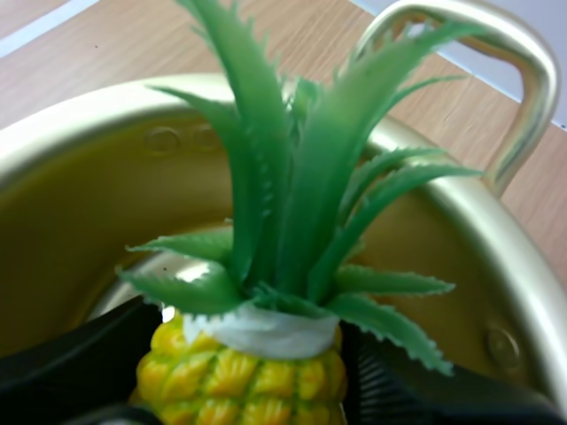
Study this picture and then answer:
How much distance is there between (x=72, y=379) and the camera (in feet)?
0.240

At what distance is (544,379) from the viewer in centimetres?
12.5

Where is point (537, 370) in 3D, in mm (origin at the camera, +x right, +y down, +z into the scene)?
(94, 58, 127)

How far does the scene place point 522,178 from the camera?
15.8 centimetres

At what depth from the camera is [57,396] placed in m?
0.069

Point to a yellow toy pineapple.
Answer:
[241,376]

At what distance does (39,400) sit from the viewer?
0.065 meters

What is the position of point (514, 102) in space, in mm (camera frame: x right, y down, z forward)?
(118, -59, 175)

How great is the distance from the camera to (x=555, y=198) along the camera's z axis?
6.07 inches

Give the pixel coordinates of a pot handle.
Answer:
(524, 80)

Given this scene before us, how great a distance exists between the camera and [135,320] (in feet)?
0.317

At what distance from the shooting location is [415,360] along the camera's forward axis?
75mm
